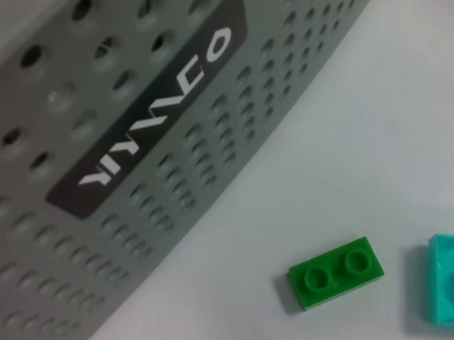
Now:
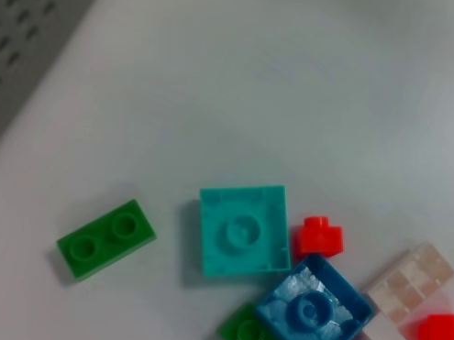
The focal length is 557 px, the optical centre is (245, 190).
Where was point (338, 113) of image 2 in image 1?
out of view
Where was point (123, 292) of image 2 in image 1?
[345, 328]
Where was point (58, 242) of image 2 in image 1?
[290, 269]
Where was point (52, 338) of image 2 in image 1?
out of view
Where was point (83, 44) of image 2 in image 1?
[321, 84]
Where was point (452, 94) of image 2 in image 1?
out of view
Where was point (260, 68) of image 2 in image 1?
out of view
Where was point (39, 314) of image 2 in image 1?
[264, 338]
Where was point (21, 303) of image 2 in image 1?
[247, 324]
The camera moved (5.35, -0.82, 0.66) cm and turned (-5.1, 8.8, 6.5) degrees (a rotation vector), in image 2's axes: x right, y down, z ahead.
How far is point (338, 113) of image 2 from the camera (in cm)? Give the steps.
Same point in image 1: out of view, so can't triangulate
Depth by eye ≈ 22.5 cm
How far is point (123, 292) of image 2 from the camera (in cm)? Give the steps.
Same point in image 1: (345, 328)
Lens distortion: small
Corrected for the turn = (345, 328) rotated by (5.1, -8.8, -6.5) degrees = (269, 268)
Disparity in x = 269 − 123 = 146 px
Pixels from centre = 269 − 245 = 24 px
Depth = (focal length × move right − pixels from centre × move ahead) ÷ disparity = (557 × 5.35 − 24 × 0.66) ÷ 146 = (2979.95 − 15.84) ÷ 146 = 2964.11 ÷ 146 = 20.3 cm
